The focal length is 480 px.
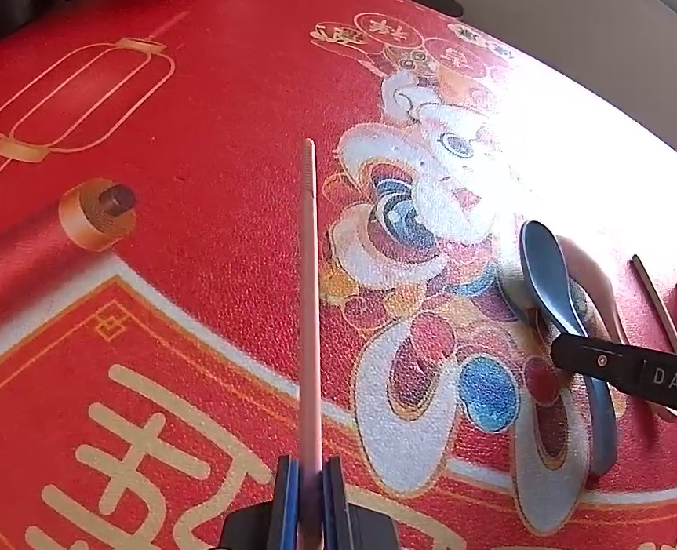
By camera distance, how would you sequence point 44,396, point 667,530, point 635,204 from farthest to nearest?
point 635,204
point 667,530
point 44,396

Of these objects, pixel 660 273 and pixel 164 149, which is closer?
pixel 164 149

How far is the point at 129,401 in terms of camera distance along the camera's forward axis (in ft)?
0.540

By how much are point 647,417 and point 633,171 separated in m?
0.312

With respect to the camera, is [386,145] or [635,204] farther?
[635,204]

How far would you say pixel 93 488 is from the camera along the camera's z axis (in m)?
0.141

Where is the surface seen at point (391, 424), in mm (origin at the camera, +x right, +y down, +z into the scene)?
(22, 61, 191)

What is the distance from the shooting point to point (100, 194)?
22.0 centimetres

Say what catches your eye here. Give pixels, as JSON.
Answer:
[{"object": "pink chopstick", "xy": [308, 311]}]

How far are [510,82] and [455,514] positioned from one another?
0.434 metres

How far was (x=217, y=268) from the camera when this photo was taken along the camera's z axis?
0.213m

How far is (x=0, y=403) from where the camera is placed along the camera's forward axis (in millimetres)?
146

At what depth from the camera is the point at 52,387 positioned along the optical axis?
0.518 ft

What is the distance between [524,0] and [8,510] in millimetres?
1381

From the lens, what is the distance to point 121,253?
0.203 metres

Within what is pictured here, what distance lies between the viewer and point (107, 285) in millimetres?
191

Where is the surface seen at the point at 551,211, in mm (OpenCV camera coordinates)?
(155, -50, 328)

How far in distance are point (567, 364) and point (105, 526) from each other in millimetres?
220
